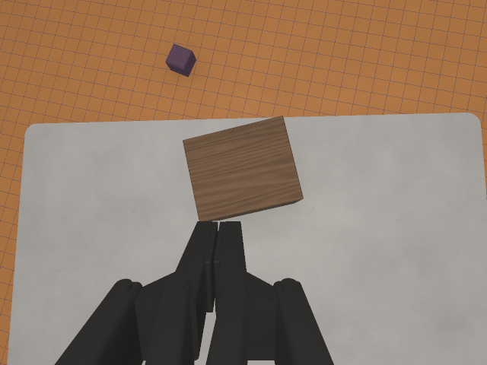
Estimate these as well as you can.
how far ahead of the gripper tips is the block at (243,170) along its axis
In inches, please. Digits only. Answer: 3.8
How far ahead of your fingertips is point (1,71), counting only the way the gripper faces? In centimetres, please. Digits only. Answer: 25.7
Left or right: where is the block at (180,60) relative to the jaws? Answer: left
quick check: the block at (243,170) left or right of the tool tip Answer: right
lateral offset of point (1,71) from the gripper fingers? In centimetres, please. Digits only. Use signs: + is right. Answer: -26.3
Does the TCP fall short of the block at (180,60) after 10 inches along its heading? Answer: no
